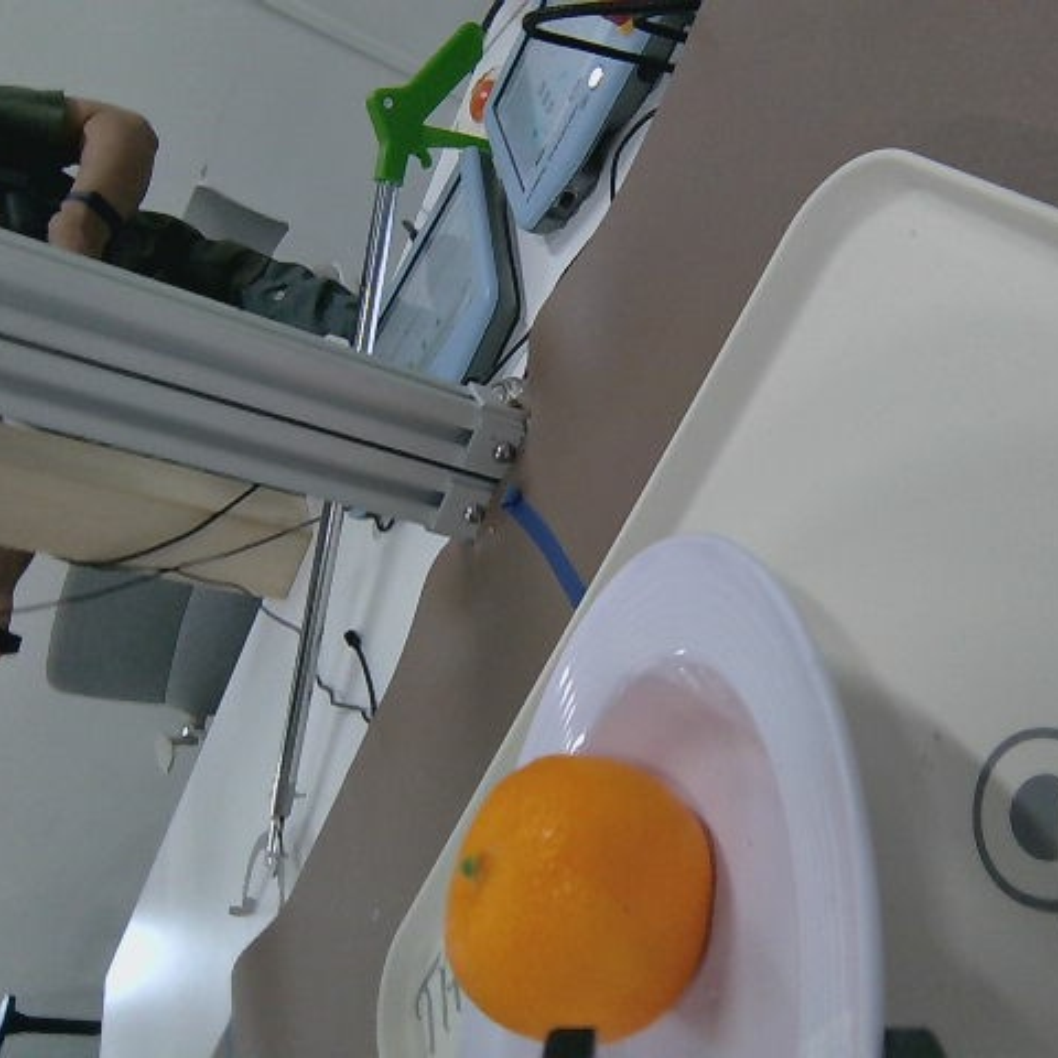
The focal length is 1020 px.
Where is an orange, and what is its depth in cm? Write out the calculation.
Location: (583, 880)
Opposite edges: (453, 884), (708, 916)
Apparent size = sqrt((708 - 453)^2 + (916 - 884)^2) = 257 px
Actual size ≈ 5.1 cm
Depth = focal length * actual size / apparent size = 1020 * 5.1 / 257 = 20.2 cm
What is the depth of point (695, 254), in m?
0.371
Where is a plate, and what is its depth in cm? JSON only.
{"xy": [688, 673], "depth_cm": 21.9}
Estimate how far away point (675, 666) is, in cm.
22.5
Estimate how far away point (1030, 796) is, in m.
0.205
